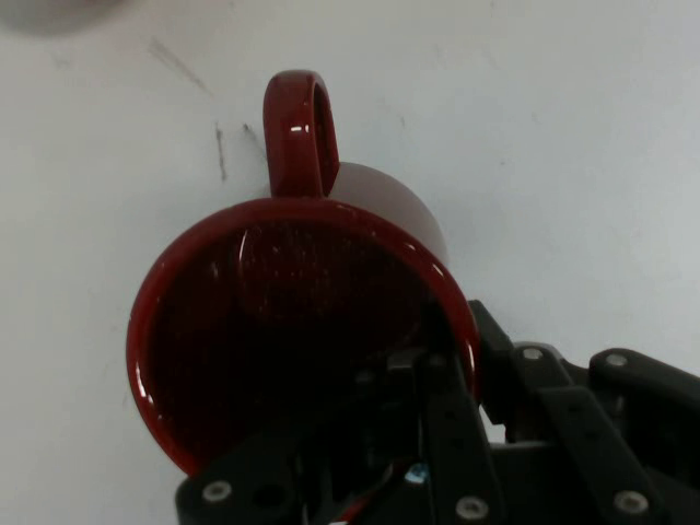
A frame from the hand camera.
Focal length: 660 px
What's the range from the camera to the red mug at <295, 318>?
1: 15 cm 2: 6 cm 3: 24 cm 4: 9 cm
3
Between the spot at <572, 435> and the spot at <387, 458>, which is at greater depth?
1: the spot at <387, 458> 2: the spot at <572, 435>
1
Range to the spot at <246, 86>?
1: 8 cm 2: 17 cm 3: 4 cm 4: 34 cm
4
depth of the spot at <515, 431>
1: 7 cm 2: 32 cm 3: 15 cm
3
